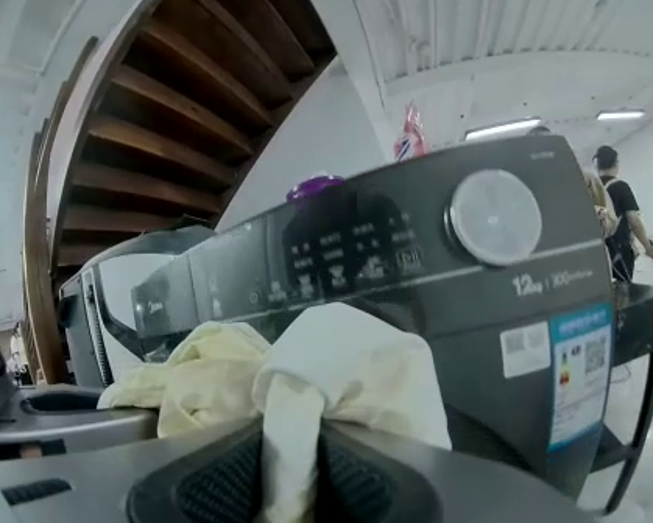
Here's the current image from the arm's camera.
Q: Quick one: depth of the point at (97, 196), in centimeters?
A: 101.3 centimetres.
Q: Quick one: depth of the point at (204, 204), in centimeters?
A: 172.6 centimetres.
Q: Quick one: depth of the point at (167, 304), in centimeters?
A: 25.4 centimetres.
